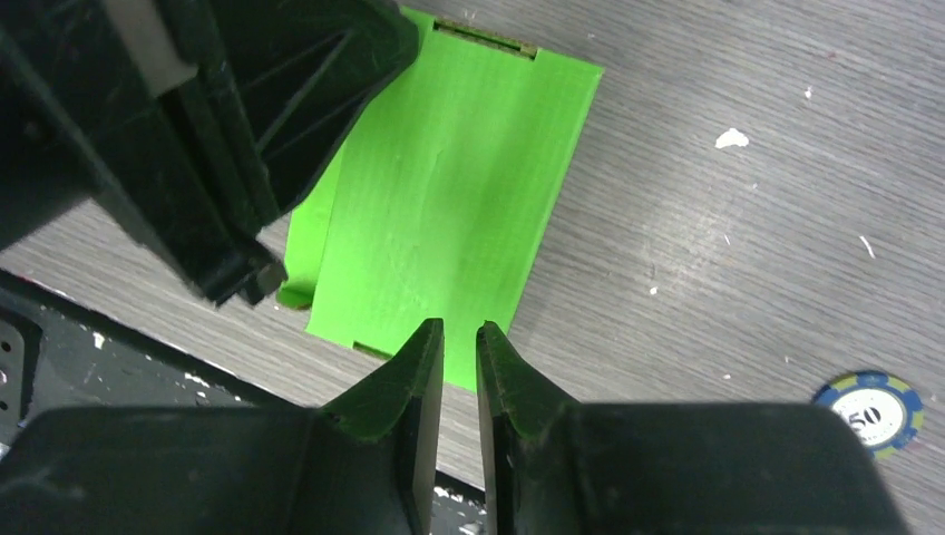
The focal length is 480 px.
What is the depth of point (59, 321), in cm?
25.4
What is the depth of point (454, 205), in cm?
17.2
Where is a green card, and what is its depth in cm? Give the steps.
Position in the image: (418, 225)
Edges: (371, 352), (487, 35)
Size in the image = √((487 - 371)² + (352 - 35)²) = 338 px
True size ≈ 12.6 cm
Depth = focal length · true size / size in the image = 480 · 12.6 / 338 = 17.9 cm
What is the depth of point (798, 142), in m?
0.170
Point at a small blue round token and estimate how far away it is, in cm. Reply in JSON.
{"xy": [870, 398], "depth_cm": 19.0}
